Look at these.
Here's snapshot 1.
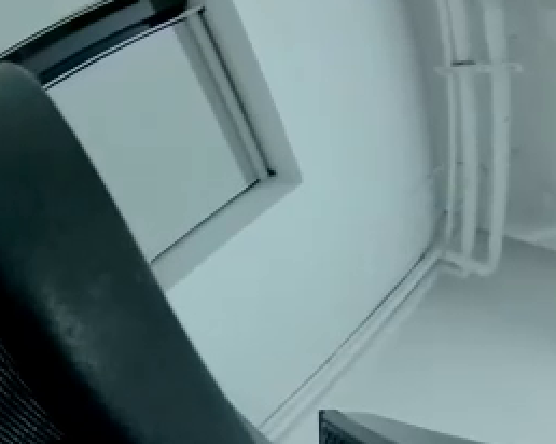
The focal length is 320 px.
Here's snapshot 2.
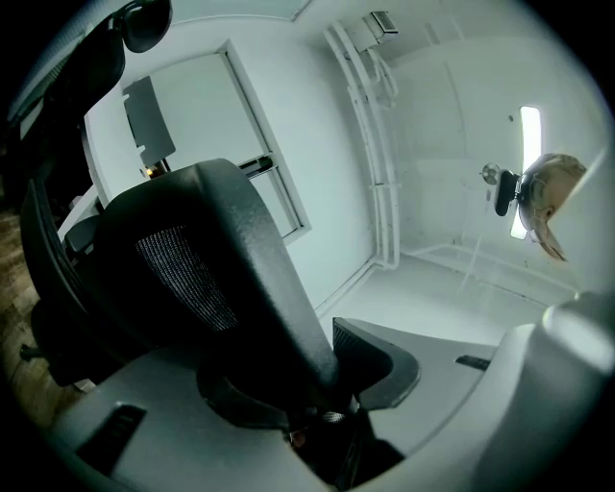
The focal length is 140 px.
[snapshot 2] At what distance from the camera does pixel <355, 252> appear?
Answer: 2.030 meters
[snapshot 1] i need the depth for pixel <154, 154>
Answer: 1.062 meters
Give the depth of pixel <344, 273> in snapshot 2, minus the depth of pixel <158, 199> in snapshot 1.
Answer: 0.903 meters
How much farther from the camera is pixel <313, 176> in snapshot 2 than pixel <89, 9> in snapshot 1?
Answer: 0.568 meters
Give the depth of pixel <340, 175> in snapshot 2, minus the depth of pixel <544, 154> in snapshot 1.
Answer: -0.379 meters
